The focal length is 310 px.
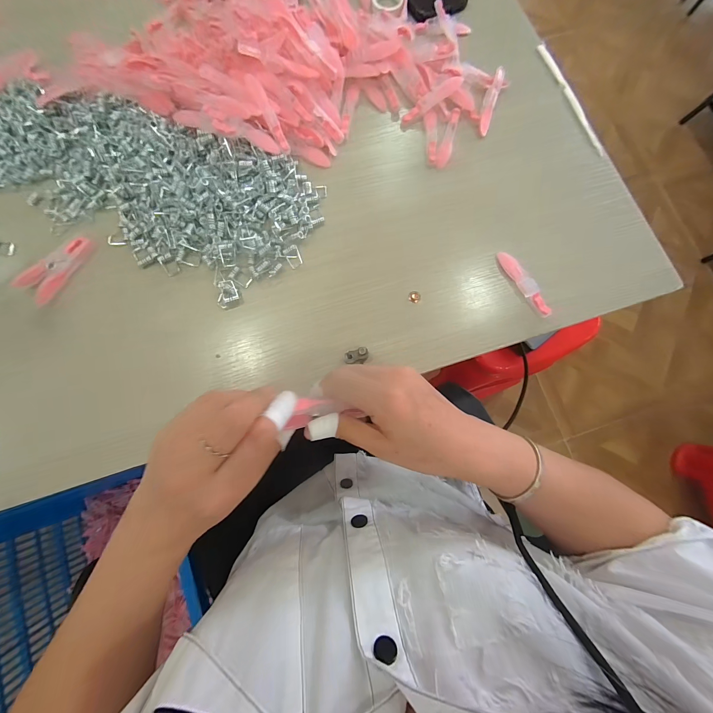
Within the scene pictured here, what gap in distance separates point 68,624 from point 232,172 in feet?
1.310

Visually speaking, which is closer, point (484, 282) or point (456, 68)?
point (484, 282)

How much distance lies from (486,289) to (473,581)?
0.250m

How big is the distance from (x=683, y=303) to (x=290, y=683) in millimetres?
1503

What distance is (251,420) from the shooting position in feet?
0.612

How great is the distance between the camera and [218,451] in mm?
171

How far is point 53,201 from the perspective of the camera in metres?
0.315

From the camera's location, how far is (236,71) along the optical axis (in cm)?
31.5

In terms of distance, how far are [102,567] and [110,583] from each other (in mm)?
12

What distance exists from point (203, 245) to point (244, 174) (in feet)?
0.274

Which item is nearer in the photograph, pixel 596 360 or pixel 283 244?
pixel 283 244

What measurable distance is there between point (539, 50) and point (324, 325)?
1.417 feet

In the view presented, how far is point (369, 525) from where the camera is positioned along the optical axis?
261 mm

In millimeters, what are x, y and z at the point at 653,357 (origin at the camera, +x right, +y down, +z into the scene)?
(997, 2, 1024)

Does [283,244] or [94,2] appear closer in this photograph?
[283,244]

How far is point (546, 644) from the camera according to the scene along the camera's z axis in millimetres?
171

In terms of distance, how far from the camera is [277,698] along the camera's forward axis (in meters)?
0.171

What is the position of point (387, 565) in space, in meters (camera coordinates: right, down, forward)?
(0.023, 0.154, 0.224)

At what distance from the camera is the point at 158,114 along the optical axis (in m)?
0.317

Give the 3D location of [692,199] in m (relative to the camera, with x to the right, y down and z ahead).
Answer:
(1.301, -0.608, 1.180)

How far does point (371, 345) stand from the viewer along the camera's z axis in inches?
11.73

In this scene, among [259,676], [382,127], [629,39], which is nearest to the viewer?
[259,676]

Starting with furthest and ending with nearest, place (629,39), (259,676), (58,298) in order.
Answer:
(629,39)
(58,298)
(259,676)
